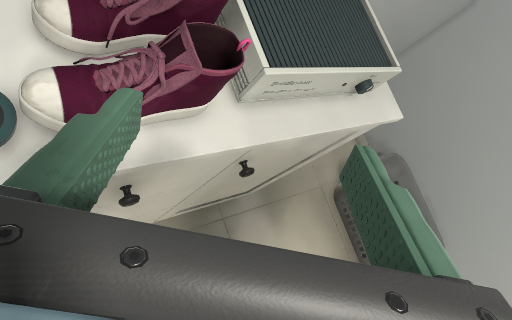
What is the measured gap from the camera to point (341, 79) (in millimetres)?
617

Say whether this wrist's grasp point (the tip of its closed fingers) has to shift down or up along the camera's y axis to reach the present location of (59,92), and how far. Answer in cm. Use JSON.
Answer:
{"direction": "up", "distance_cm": 6.2}

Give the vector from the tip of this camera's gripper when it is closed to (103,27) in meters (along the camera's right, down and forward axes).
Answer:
(-0.190, -0.158, 0.267)

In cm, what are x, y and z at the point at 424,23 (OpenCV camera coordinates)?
(74.6, -60.4, 146.1)

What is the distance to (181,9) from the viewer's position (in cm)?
44.2

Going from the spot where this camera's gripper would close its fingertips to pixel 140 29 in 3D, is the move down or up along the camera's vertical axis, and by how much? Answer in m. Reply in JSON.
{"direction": "up", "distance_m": 0.169}

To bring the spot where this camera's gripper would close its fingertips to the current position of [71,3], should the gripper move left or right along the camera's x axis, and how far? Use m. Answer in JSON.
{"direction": "left", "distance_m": 0.219}

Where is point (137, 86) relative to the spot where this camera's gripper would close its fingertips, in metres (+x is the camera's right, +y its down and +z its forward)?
(-0.129, -0.072, 0.217)

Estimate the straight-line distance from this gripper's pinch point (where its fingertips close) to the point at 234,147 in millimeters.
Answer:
368

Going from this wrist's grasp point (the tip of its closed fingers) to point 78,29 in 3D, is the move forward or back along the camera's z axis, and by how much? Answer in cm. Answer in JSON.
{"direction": "forward", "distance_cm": 25.4}

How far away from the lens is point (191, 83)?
390 millimetres

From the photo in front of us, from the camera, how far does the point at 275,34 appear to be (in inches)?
21.08

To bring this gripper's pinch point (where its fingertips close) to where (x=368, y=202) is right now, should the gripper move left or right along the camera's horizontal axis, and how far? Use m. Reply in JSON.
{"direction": "right", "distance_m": 0.047}

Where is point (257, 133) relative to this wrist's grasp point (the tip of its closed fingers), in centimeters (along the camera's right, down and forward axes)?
(0.6, -3.4, 40.1)

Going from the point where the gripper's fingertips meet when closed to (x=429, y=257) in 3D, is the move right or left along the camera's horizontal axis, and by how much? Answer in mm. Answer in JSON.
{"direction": "right", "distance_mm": 55}

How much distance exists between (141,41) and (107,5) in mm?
72

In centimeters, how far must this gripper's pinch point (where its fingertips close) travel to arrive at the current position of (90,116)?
6.7

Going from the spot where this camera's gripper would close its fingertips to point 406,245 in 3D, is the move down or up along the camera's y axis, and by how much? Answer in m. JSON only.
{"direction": "down", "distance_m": 0.037}

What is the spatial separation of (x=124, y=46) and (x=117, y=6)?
0.202 feet

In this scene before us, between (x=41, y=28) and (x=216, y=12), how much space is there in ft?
0.73
